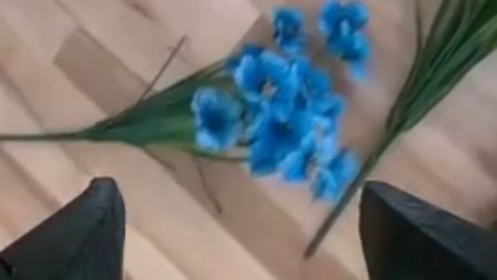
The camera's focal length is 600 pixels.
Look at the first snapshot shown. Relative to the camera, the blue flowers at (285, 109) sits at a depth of 29.9 centimetres.
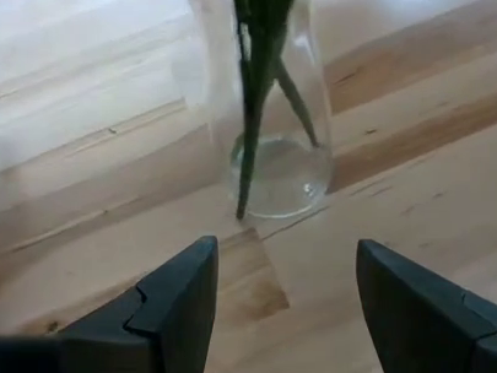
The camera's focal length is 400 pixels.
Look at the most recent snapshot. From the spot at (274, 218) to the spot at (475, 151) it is 11.1 centimetres.
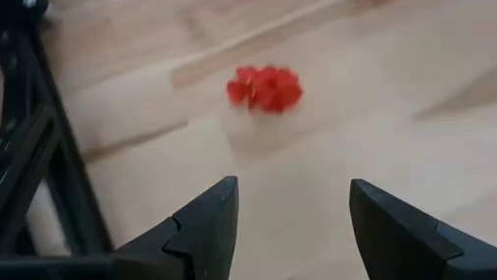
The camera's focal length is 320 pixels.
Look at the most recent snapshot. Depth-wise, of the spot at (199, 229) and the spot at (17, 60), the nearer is the spot at (199, 229).
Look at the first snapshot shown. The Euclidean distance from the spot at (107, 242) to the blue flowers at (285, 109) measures 21.7 centimetres.
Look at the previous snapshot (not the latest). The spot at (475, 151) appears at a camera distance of 20.4 centimetres.
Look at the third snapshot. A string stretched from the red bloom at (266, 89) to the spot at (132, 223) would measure 13.8 centimetres.
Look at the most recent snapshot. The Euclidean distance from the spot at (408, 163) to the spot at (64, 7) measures 29.1 centimetres.
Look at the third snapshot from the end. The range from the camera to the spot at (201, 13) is 37.8 centimetres.
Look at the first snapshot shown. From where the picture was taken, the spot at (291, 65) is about 30.7 centimetres away.
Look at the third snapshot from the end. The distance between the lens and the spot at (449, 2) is 32.5 centimetres.
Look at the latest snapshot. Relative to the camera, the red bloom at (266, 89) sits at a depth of 22.8 centimetres.
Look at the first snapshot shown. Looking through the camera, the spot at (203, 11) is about 37.7 centimetres away.
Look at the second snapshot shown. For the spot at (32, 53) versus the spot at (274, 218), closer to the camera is the spot at (274, 218).
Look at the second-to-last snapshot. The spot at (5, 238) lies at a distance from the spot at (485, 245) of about 24.5 centimetres.
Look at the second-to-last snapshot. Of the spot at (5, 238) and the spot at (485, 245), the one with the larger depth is the spot at (5, 238).
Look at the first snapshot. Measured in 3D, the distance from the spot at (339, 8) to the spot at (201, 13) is 8.9 centimetres.
